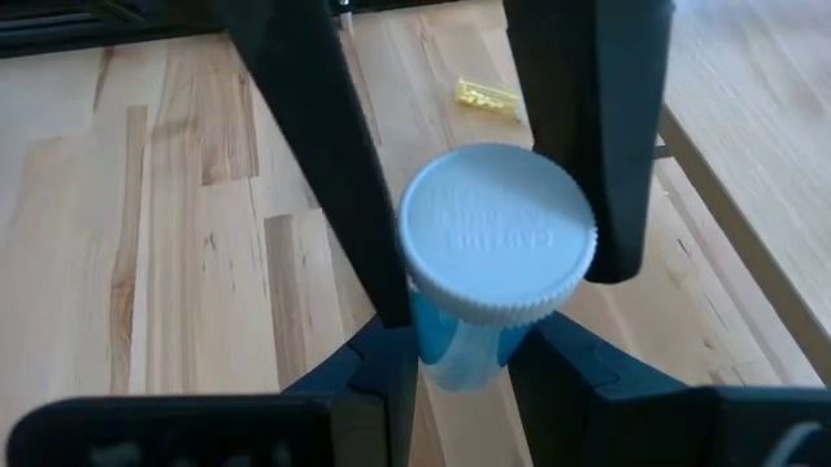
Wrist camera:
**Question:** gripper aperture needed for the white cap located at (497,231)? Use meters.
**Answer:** ~0.025 m.

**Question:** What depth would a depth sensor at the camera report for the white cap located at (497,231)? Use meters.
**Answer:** ~0.055 m.

